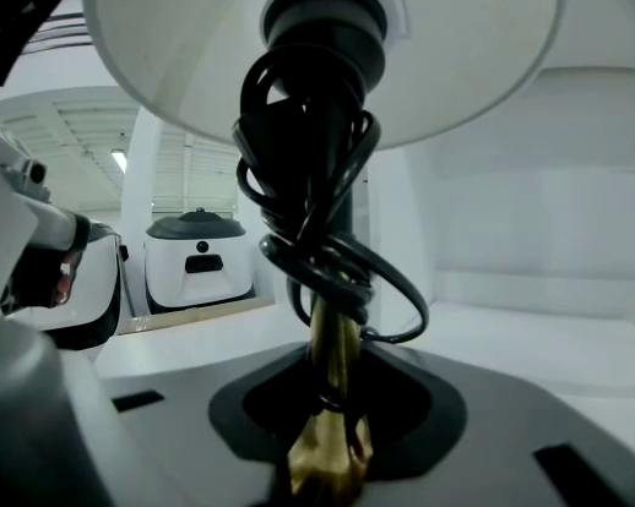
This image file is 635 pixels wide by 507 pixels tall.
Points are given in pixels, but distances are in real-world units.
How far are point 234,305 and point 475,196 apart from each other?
0.833m

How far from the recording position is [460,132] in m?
0.285

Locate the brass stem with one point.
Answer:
(334, 343)

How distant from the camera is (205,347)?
0.249 meters

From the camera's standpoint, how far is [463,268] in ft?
1.033

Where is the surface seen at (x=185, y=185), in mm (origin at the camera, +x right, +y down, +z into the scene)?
(-2824, -1417, 3400)

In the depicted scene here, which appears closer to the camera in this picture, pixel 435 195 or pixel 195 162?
pixel 435 195

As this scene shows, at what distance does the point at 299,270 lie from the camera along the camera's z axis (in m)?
0.073

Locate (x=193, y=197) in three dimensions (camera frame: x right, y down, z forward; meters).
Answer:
(-2.819, -1.231, 3.701)

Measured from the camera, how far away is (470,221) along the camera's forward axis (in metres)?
0.300

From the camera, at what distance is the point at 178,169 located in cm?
306.3

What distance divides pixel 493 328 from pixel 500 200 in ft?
0.786

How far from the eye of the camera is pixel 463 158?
29.1 cm

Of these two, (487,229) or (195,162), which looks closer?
(487,229)

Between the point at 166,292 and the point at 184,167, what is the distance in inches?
138.63

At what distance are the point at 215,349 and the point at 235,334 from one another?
5.0cm

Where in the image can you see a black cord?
(314, 219)

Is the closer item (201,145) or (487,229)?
(487,229)

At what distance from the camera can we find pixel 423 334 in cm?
23.4
